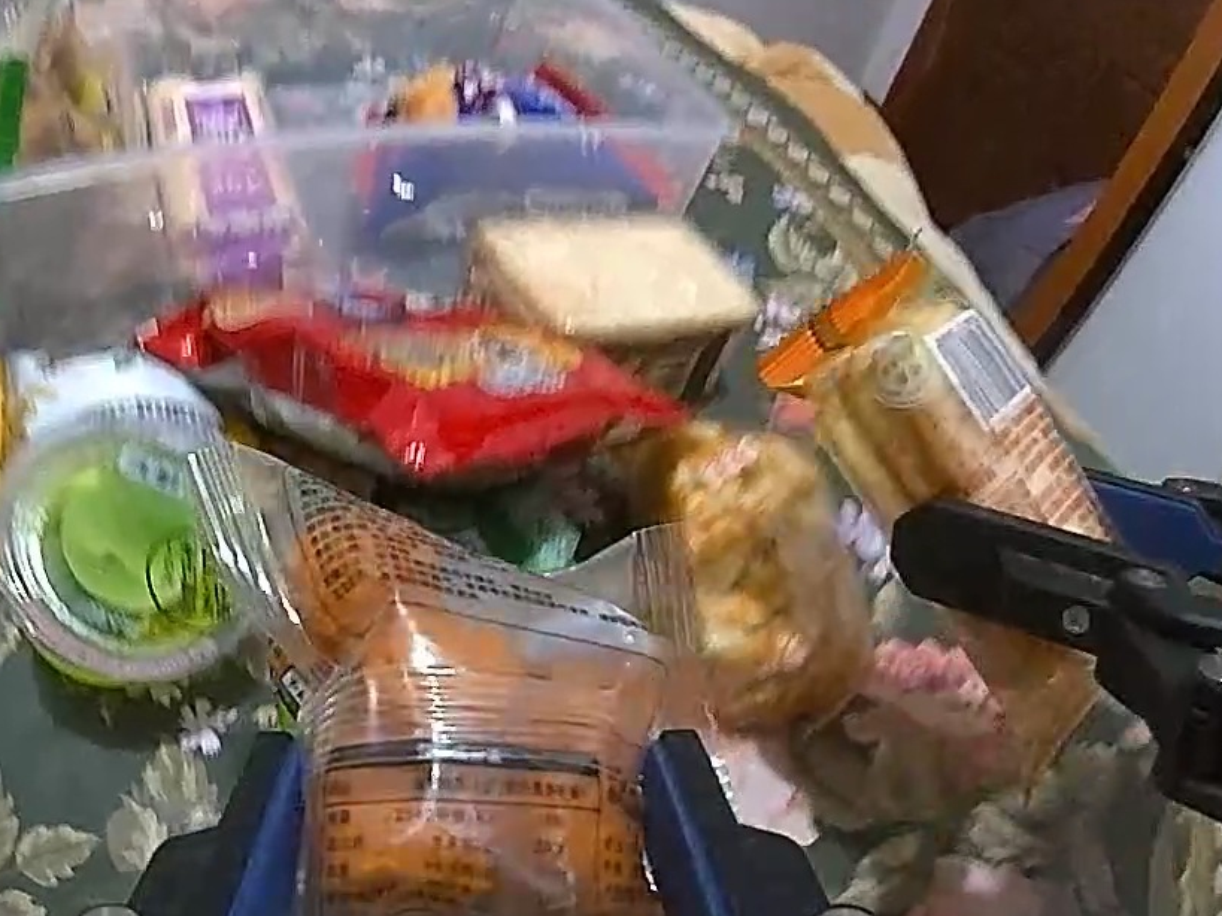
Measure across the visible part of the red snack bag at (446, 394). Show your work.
Real size ≈ 12.2 cm
Edges: (162, 362), (680, 421)
Size in the image = √((680 − 162)² + (421 − 362)²) = 521 px
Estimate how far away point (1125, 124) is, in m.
1.447
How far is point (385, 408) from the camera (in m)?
0.173
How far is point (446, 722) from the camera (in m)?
0.108
